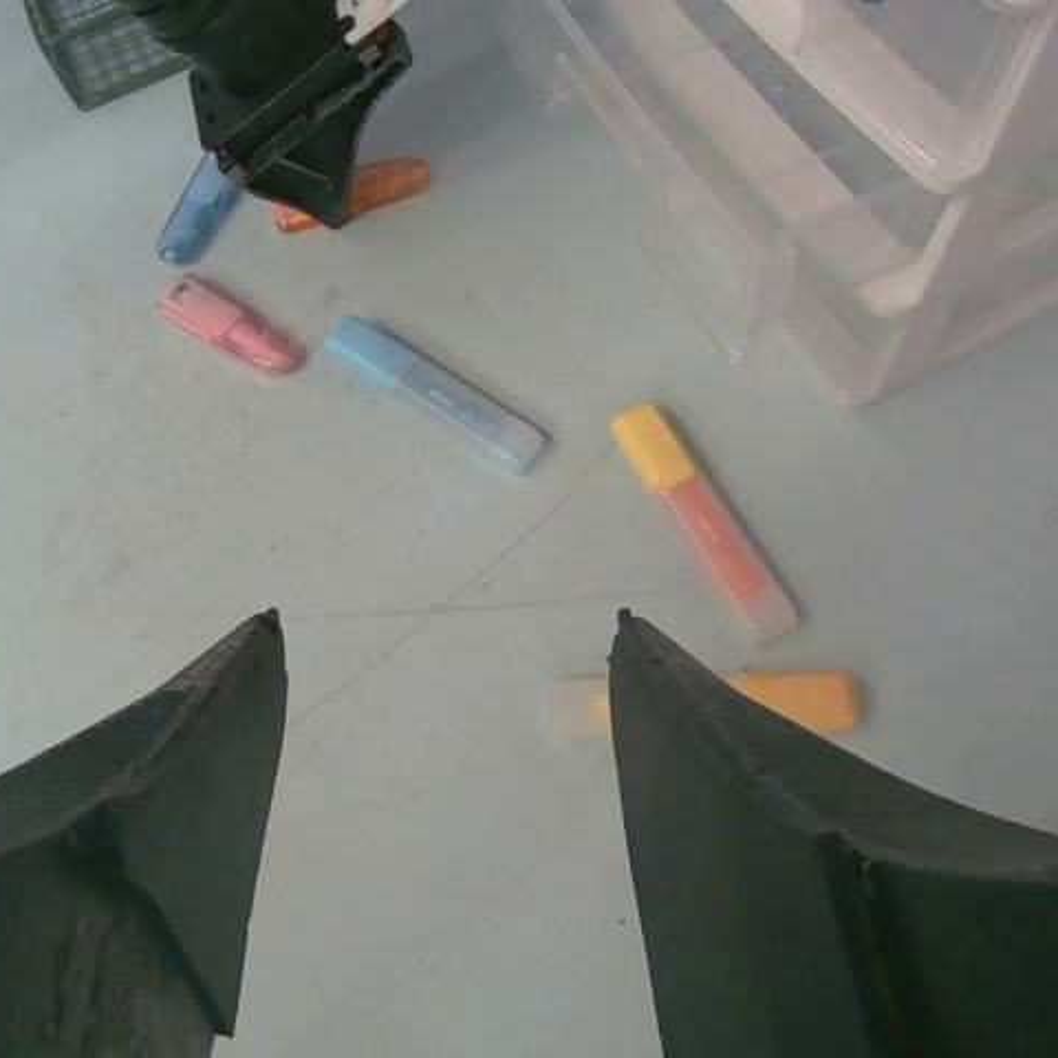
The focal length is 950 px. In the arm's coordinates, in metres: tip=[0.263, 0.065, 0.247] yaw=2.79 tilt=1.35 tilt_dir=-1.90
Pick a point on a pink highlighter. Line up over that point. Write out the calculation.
Pink highlighter: at (203, 309)
Spot straight below the gripper: (528, 847)
Gap right in the picture ≈ -0.152 m
Gap up in the picture ≈ 0.262 m
Picture right, in the arm's axes = (cos(yaw), sin(yaw)) = (cos(2.79), sin(2.79)) = (-0.939, 0.344)
Picture up, in the arm's axes = (-sin(yaw), cos(yaw)) = (-0.344, -0.939)
Move = gap right × picture right + gap up × picture up = -0.152 × (-0.939, 0.344) + 0.262 × (-0.344, -0.939) = (0.053, -0.298) m
Target = tip + move = (0.263, 0.065) + (0.053, -0.298) = (0.316, -0.233) m
Length of the move = √(0.053² + (-0.298)²) = 0.303 m
Lined up before the move (within 0.02 m)? 0.303 ≥ 0.02, so no
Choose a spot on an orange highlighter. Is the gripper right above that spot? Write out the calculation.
Orange highlighter: at (671, 474)
Spot straight below the gripper: (528, 847)
Gap right in the picture ≈ 0.067 m
Gap up in the picture ≈ 0.147 m
Picture right, in the arm's axes = (cos(yaw), sin(yaw)) = (cos(2.79), sin(2.79)) = (-0.939, 0.344)
Picture up, in the arm's axes = (-sin(yaw), cos(yaw)) = (-0.344, -0.939)
Move = gap right × picture right + gap up × picture up = 0.067 × (-0.939, 0.344) + 0.147 × (-0.344, -0.939) = (-0.113, -0.115) m
Target = tip + move = (0.263, 0.065) + (-0.113, -0.115) = (0.150, -0.050) m
Length of the move = √((-0.113)² + (-0.115)²) = 0.161 m
Lined up (within 0.02 m)? 0.161 ≥ 0.02, so no
